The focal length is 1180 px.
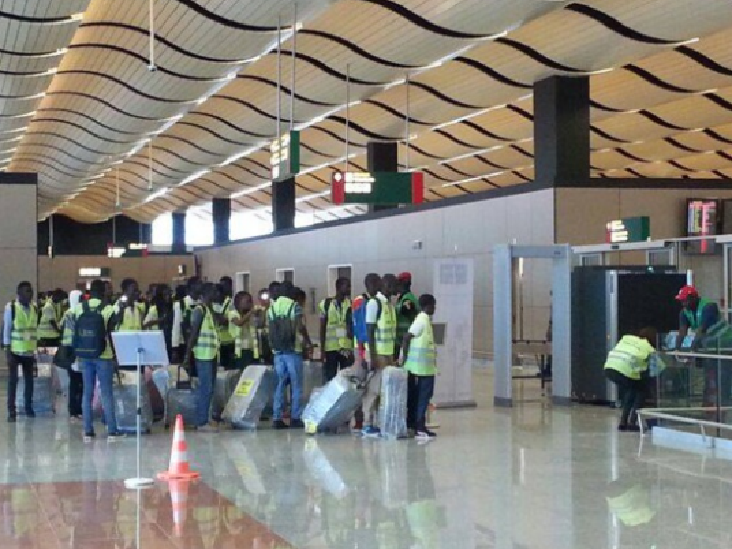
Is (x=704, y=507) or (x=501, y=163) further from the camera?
(x=501, y=163)

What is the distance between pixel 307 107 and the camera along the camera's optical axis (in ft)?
92.8

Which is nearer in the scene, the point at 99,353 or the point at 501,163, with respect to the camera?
the point at 99,353

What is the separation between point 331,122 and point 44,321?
16227mm

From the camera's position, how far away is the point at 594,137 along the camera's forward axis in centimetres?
3301

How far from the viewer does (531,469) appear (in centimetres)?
1045

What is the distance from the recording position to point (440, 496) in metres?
9.04

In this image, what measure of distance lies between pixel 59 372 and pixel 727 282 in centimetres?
980

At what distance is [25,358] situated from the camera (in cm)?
1480

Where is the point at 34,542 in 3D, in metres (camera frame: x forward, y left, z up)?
(7.33, 2.05, -1.66)

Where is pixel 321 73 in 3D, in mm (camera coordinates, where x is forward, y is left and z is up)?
(24264, 914, 4151)

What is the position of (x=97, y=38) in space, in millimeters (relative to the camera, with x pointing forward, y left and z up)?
(21752, 4932, 4332)

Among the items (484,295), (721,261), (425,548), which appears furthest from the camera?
(484,295)

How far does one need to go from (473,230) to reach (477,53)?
155 inches

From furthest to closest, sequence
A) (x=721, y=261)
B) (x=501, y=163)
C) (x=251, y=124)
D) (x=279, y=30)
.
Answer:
(x=501, y=163), (x=251, y=124), (x=279, y=30), (x=721, y=261)

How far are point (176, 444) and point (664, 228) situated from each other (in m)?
13.8

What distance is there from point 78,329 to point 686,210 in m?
12.8

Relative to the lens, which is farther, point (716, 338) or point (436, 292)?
point (436, 292)

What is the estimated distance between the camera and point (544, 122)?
71.1 ft

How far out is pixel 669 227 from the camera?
2168cm

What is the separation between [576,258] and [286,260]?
63.0 feet

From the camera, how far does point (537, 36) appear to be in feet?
66.5

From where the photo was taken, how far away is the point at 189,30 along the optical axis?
19.4 metres
